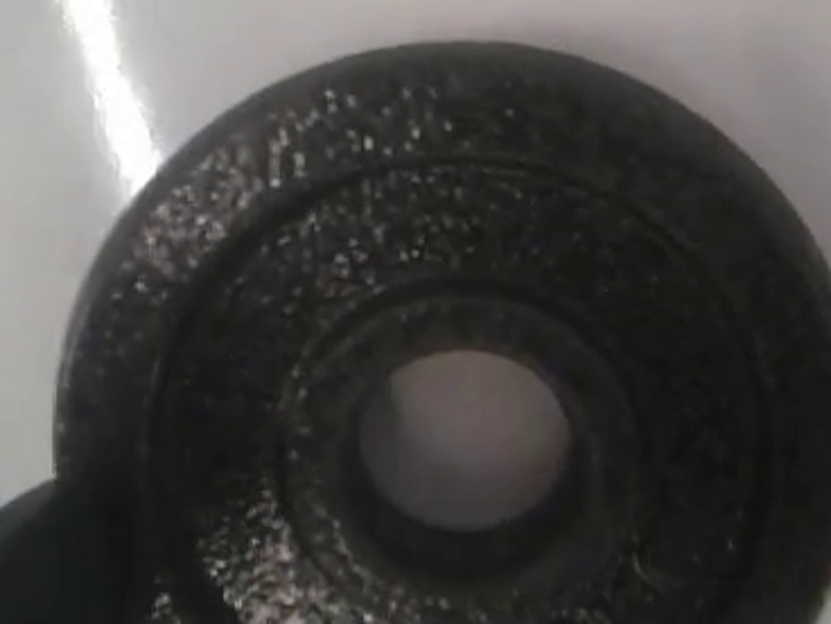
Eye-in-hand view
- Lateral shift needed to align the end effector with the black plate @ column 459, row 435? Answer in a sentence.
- I'd say 10 millimeters to the left.
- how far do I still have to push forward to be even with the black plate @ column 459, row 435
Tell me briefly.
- Approximately 30 millimeters.
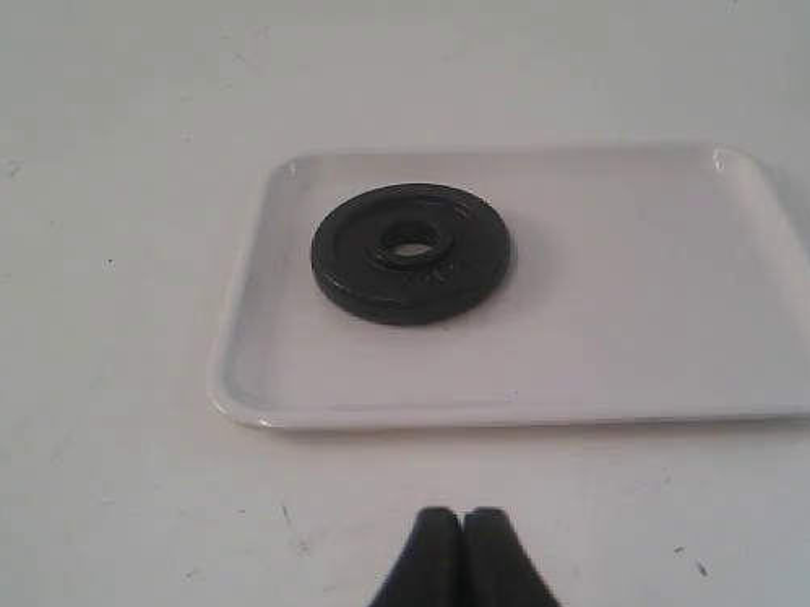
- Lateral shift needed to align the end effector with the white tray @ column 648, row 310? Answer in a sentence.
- I'd say 84 millimeters to the right.
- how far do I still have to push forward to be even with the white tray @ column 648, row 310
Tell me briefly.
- Approximately 230 millimeters.
